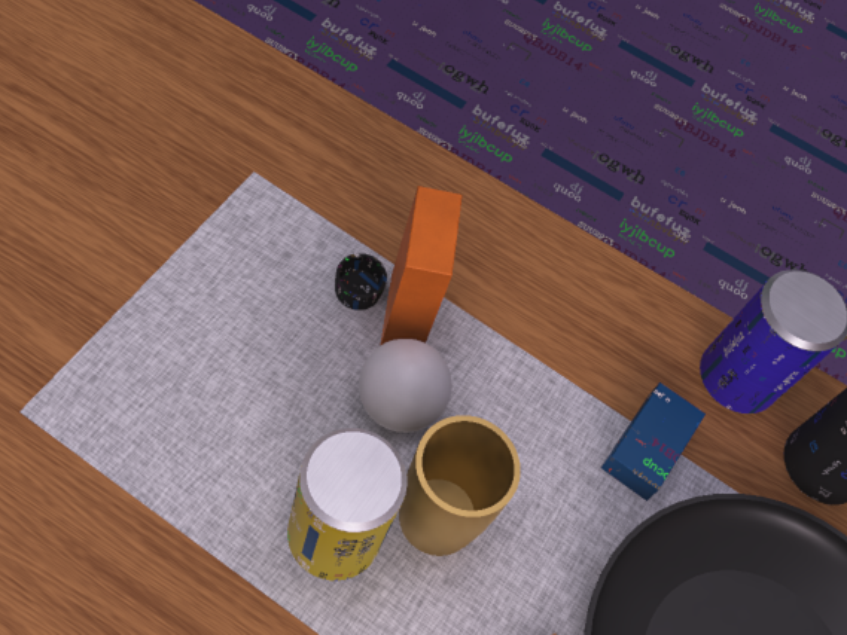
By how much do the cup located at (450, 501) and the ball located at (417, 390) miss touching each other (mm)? 25
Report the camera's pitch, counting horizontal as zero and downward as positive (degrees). 60
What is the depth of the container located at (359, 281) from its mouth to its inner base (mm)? 20
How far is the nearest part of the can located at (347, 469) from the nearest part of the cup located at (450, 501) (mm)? 9
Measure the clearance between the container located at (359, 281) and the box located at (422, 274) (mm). 4
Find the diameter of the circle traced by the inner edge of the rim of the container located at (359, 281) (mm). 34
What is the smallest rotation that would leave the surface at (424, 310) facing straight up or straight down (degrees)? 90
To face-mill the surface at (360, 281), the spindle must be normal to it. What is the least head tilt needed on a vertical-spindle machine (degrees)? 0
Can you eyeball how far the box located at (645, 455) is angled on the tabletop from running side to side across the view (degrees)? 55
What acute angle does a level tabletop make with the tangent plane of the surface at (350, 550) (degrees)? 90
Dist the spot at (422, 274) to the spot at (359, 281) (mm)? 134
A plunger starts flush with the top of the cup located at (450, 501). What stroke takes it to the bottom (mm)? 99
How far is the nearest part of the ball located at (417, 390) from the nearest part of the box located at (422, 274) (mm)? 9
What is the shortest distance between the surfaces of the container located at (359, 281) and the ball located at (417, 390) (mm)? 48
